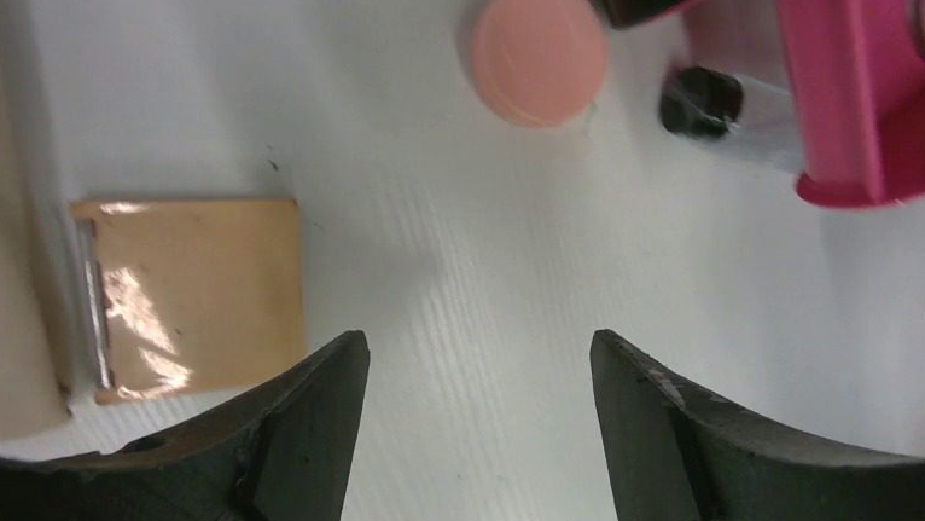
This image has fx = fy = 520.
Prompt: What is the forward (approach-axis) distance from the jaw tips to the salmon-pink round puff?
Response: 11.7 centimeters

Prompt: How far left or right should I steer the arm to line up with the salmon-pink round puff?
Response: 2.3 centimeters right

